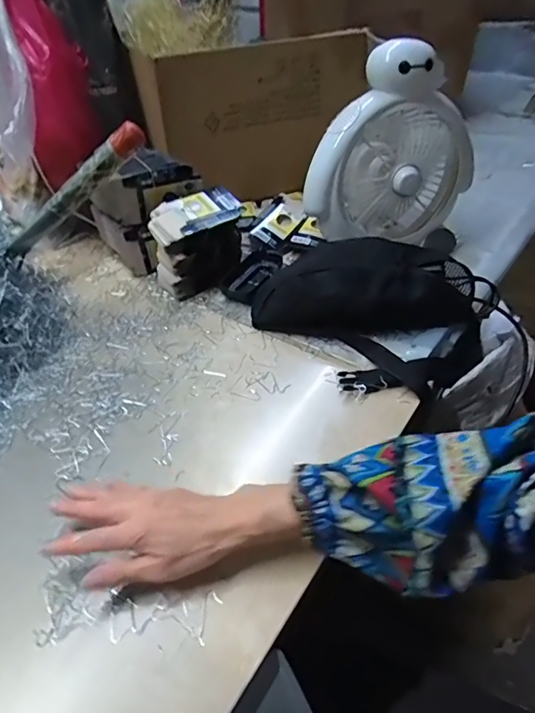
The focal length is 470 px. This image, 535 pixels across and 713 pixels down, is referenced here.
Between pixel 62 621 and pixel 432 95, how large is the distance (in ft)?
2.333

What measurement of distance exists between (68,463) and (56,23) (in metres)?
0.543

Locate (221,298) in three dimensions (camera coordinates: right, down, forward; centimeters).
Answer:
(-6.5, -8.1, 65.9)

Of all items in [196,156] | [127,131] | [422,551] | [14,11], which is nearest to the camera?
[422,551]

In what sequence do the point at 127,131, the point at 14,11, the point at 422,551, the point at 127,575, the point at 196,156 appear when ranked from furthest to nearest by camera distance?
the point at 196,156, the point at 14,11, the point at 127,131, the point at 127,575, the point at 422,551

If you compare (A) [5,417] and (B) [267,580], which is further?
(A) [5,417]

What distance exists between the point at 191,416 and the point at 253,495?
15.2cm

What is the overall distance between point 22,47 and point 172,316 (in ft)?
1.284

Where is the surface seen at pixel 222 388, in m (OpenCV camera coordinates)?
(-0.053, 0.038, 0.549)

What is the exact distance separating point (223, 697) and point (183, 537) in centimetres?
11.3

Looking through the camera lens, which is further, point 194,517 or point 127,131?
point 127,131

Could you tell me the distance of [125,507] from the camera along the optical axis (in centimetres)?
39.9

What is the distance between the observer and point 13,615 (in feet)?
1.249

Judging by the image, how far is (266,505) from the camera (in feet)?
1.261

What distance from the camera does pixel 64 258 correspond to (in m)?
0.767

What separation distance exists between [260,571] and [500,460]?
0.210 m

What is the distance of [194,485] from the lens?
463 mm

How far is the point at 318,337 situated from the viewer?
1.959 feet

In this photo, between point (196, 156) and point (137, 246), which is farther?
point (196, 156)

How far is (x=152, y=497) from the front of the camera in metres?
0.404

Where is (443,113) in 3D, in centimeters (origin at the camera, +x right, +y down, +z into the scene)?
(23.6, -32.8, 63.3)

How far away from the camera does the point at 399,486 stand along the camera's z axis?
1.108ft

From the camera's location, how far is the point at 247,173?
79.9 cm
